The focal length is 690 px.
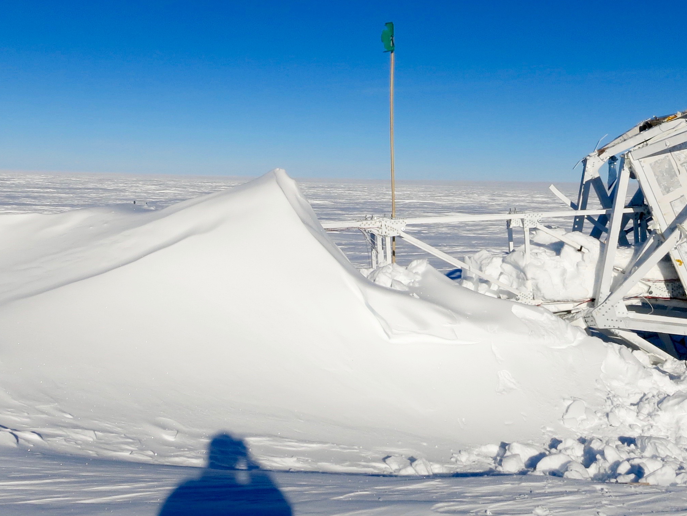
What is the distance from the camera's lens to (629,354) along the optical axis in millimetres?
6750

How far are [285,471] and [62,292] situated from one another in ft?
9.03

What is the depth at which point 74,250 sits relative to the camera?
6.93 metres

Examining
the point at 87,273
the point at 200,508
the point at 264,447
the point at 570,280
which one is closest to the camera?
the point at 200,508

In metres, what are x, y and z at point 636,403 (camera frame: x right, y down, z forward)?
(2.46, 1.20, 5.90)

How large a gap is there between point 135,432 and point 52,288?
211 centimetres

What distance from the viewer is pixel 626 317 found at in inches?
295

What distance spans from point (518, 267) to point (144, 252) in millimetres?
4269

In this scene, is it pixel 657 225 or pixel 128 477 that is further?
pixel 657 225

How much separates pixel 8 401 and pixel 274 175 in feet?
12.2

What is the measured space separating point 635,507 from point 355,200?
146 feet

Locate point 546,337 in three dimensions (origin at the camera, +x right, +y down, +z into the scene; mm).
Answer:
(1882, 712, 6469)

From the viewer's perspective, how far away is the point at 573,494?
3.94 m

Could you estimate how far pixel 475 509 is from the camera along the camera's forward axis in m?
3.60

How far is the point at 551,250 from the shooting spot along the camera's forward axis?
33.2ft

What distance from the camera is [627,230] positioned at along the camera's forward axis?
863 cm

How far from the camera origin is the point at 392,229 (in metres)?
8.32

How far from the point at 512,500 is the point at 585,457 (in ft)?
4.50

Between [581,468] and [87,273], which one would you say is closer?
[581,468]

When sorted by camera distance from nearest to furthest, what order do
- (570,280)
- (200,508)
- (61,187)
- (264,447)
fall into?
1. (200,508)
2. (264,447)
3. (570,280)
4. (61,187)

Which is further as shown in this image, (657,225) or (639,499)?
(657,225)

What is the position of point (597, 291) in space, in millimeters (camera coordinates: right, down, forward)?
(2812, 348, 7661)

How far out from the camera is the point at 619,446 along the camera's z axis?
5078 millimetres
